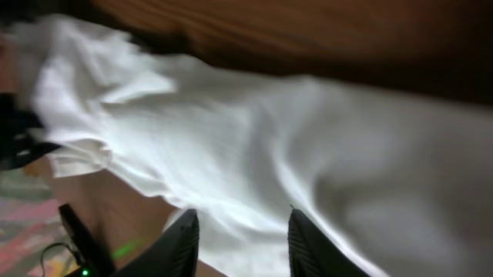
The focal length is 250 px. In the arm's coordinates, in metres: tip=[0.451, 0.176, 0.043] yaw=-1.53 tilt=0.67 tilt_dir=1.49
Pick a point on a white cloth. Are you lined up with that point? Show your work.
White cloth: pixel (242, 143)
Spot straight below the gripper: (300, 180)
Offset right in the image ≈ -0.035 m
Offset up in the image ≈ 0.013 m
Image right, in the arm's axes = (cos(yaw), sin(yaw)) = (cos(-1.53), sin(-1.53)) = (0.041, -0.999)
Image up, in the arm's axes = (-sin(yaw), cos(yaw)) = (0.999, 0.041)
Move = offset right × image right + offset up × image up = -0.035 × (0.041, -0.999) + 0.013 × (0.999, 0.041) = (0.012, 0.035) m
Goal = tip + move = (0.451, 0.176) + (0.012, 0.035) = (0.463, 0.211) m
Length of the move = √(0.012² + 0.035²) = 0.037 m
Lined up (within 0.02 m)? 0.037 ≥ 0.02, so no
